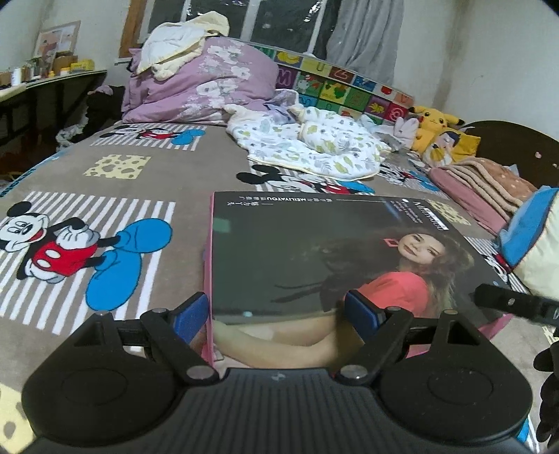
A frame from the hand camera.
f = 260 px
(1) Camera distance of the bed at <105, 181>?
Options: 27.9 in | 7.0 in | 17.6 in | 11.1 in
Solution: 17.6 in
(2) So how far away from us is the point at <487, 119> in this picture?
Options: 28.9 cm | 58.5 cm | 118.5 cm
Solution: 118.5 cm
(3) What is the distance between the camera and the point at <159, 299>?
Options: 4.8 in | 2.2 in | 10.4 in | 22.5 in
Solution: 10.4 in
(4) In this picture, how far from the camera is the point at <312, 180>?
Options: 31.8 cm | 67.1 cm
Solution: 67.1 cm
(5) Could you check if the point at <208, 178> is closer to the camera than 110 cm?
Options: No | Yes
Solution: Yes
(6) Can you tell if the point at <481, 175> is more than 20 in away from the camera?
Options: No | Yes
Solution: Yes
